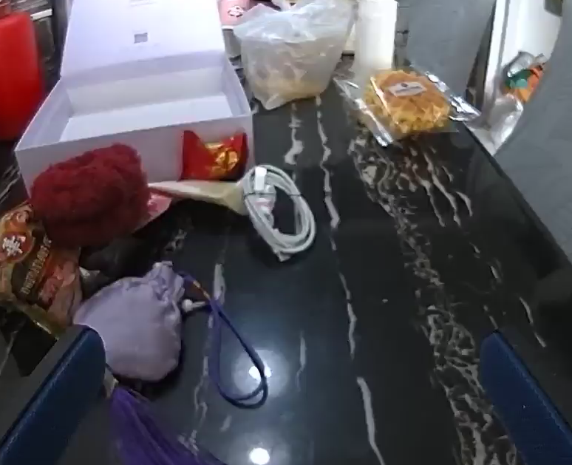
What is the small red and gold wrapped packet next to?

It is next to the open white box.

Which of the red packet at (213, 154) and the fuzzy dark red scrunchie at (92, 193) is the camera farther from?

red packet

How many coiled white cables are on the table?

There is one coiled white cable.

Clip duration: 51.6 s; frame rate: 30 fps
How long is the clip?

51.6 s

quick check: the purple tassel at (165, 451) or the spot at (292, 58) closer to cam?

purple tassel

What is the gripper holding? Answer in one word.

Nothing

